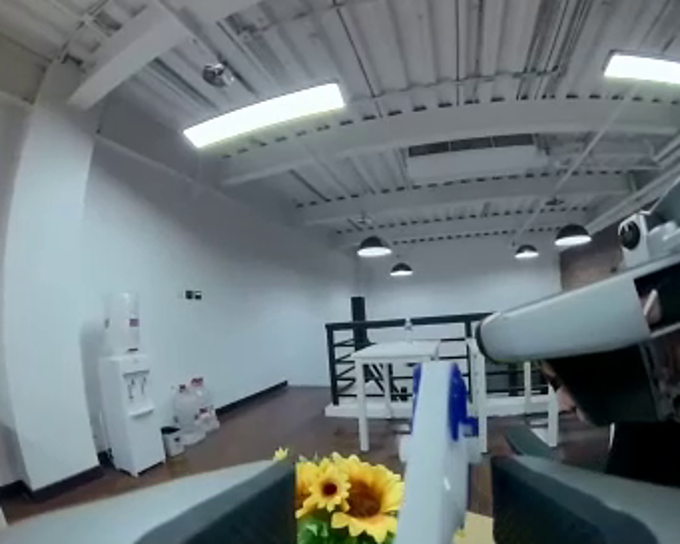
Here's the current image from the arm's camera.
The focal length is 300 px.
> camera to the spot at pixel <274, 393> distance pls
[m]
I'd say 4.008 m.
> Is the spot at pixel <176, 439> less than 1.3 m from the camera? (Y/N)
N
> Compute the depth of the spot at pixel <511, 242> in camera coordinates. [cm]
Approximately 432.5 cm.
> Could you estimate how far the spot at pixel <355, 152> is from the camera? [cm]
The camera is 300.3 cm from the spot at pixel <355, 152>.
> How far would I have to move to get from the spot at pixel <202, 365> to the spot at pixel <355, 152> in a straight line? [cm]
approx 269.2 cm
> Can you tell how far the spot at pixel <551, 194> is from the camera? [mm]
It's about 3576 mm away.
